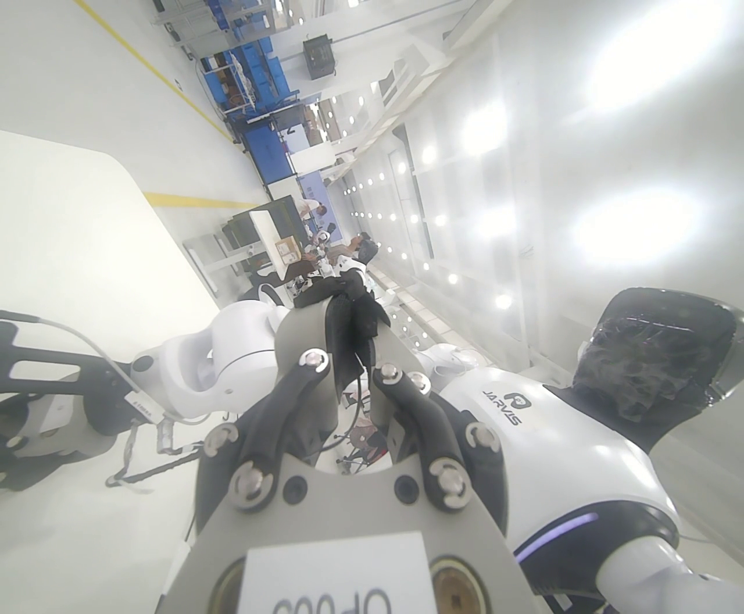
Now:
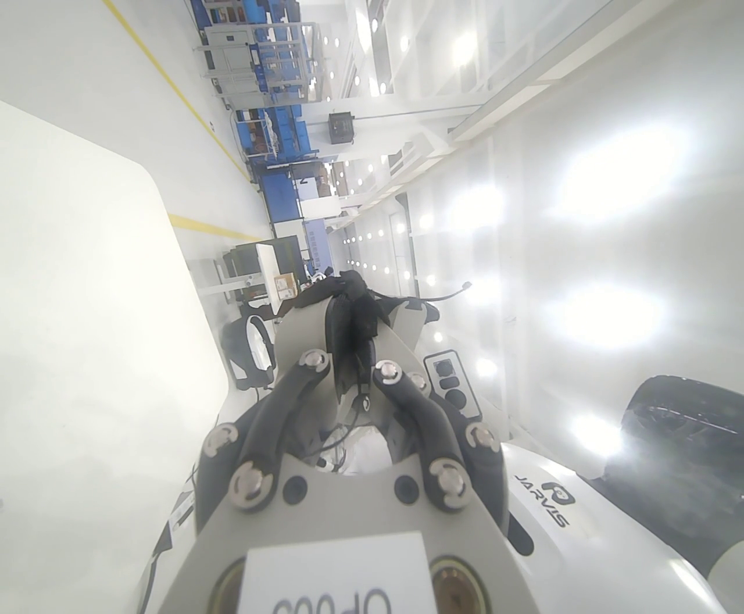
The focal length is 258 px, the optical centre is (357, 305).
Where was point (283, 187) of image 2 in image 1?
[270, 142]
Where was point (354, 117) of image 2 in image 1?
[332, 40]
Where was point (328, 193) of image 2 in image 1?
[319, 139]
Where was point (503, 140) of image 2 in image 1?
[509, 36]
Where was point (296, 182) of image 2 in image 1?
[283, 134]
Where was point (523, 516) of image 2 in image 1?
[483, 422]
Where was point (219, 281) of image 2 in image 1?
[223, 254]
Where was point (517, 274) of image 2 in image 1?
[532, 199]
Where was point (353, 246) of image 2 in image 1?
[355, 196]
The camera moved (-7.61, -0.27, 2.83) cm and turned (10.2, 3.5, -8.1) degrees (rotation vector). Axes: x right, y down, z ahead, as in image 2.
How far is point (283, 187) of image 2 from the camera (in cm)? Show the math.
Same point in image 1: (270, 142)
Lens distortion: small
Without the rotation = (270, 142) rotated by (-10.2, -3.5, 8.1) degrees = (280, 187)
Disparity in x = 280 - 283 = -3 px, too small to triangulate
Depth ~ 614.4 cm
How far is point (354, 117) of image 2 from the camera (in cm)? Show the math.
Same point in image 1: (332, 40)
Lens distortion: small
Without the rotation = (332, 40) rotated by (-10.2, -3.5, 8.1) degrees = (350, 118)
Disparity in x = 350 - 354 = -4 px, too small to triangulate
Depth ~ 491.3 cm
